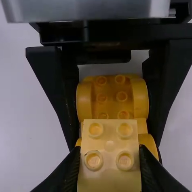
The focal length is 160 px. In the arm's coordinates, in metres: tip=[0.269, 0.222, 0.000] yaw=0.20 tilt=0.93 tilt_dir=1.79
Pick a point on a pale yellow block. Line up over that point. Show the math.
Pale yellow block: pixel (109, 175)
Where the gripper would land: (109, 155)
Offset right in the picture ≈ 0.001 m
Offset up in the picture ≈ -0.011 m
Picture right, in the arm's axes = (cos(yaw), sin(yaw)) = (cos(0.20), sin(0.20)) = (0.980, 0.199)
Picture up, in the arm's axes = (-sin(yaw), cos(yaw)) = (-0.199, 0.980)
Move = offset right · picture right + offset up · picture up = 0.001 · (0.980, 0.199) + (-0.011) · (-0.199, 0.980) = (0.003, -0.011) m
New position = tip + move = (0.269, 0.222) + (0.003, -0.011) = (0.272, 0.211) m
Distance to move = √(0.003² + (-0.011)²) = 0.011 m
Lined up to begin with (within 0.02 m)? 0.011 < 0.02, so yes
